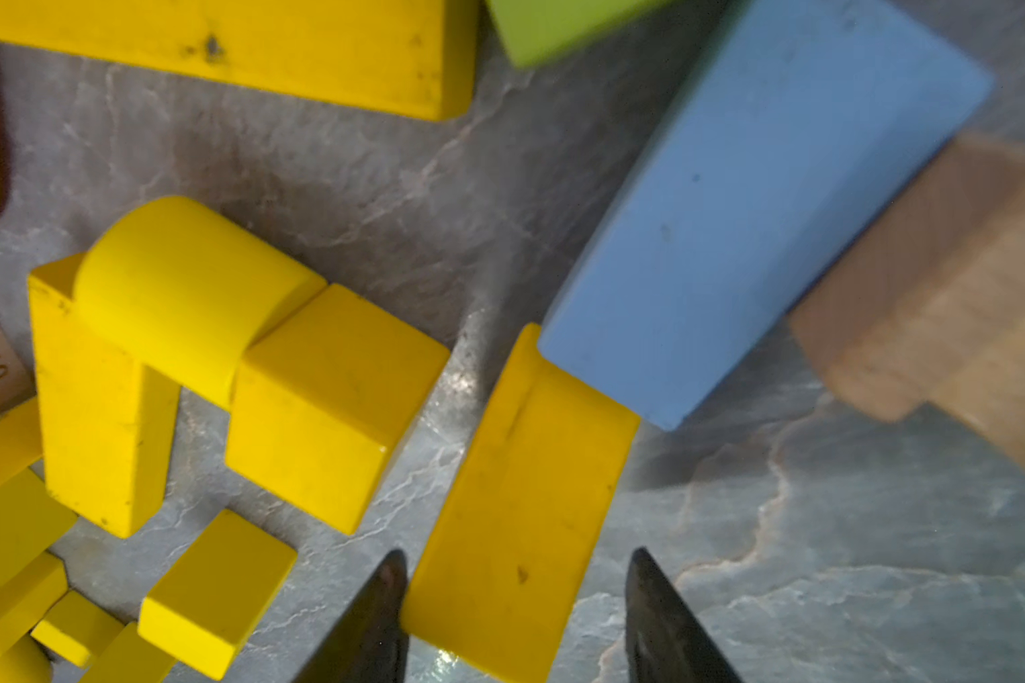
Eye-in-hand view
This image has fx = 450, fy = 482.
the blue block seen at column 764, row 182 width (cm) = 3
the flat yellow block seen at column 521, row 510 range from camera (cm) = 8
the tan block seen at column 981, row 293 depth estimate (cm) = 5
